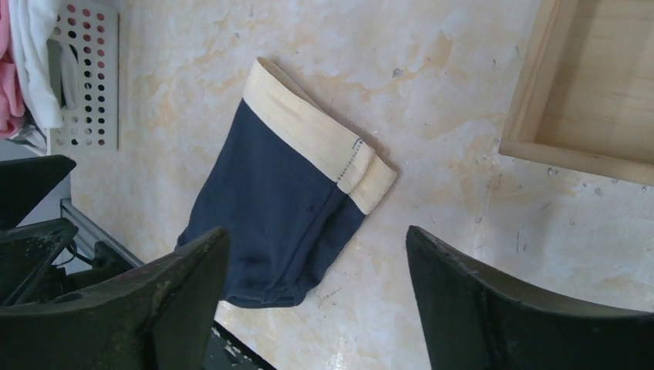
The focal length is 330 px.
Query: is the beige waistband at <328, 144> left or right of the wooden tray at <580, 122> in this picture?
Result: Left
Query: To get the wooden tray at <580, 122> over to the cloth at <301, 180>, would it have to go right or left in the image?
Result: Left
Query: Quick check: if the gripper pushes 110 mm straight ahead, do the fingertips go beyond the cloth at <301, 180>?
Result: Yes
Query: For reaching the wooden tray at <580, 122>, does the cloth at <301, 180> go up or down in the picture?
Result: Up
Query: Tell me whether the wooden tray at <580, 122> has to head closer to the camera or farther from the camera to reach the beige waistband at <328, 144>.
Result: Farther
